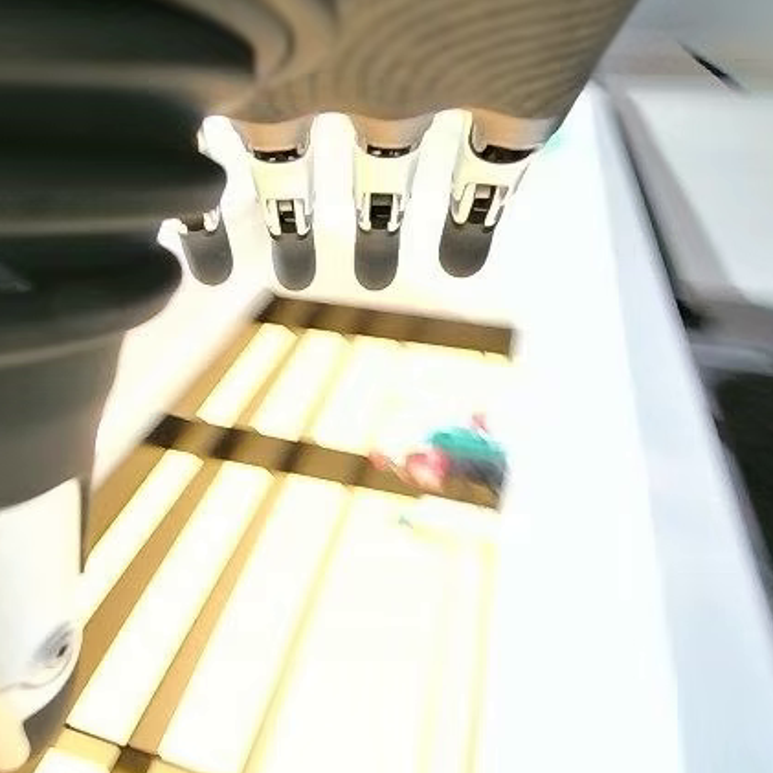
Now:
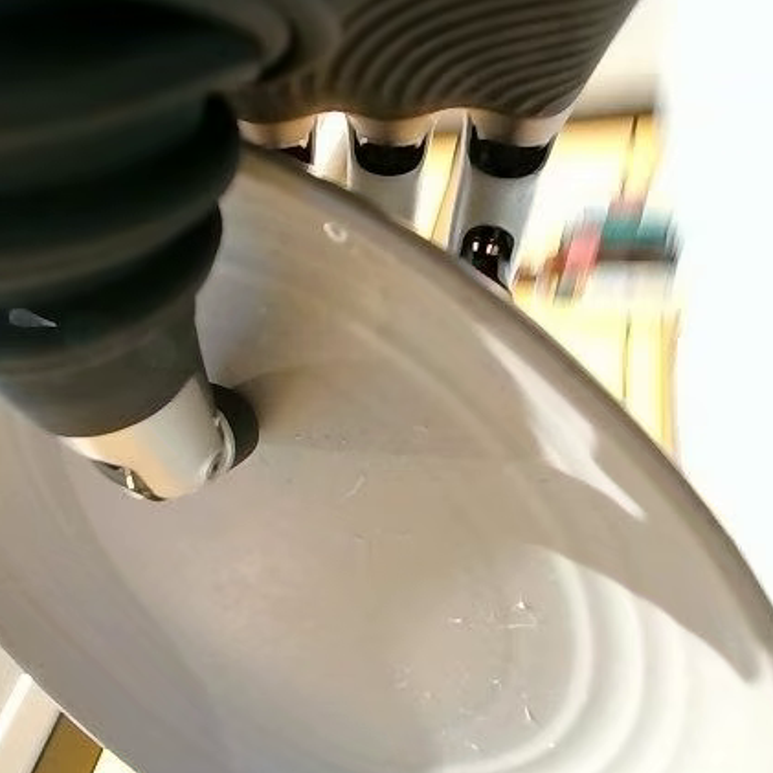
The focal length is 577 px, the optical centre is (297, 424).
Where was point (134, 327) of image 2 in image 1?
on the gripper
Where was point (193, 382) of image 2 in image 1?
on the gripper
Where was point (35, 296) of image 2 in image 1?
on the gripper
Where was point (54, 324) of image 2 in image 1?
on the gripper
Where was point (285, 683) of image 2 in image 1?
out of view
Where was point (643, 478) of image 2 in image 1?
moved
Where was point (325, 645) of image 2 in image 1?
out of view
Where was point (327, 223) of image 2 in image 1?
moved
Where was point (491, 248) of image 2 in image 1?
moved
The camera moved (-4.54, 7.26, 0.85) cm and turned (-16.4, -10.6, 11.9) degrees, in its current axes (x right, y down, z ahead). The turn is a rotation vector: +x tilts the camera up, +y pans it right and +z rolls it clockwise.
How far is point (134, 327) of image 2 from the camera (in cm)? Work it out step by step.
In image 1: it moves with the camera, so can't triangulate
Estimated depth ≈ 6.6 cm
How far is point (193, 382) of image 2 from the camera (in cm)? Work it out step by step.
In image 1: it moves with the camera, so can't triangulate
Estimated depth ≈ 8.8 cm
